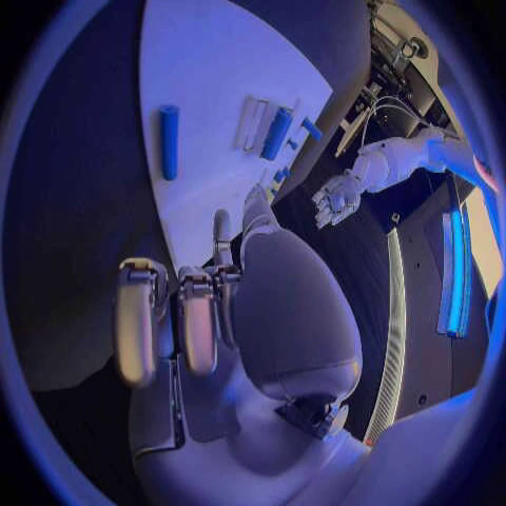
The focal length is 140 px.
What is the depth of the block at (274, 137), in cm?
17.2
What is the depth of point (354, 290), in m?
1.09
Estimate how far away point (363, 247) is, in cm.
134.0
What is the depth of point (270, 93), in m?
0.14
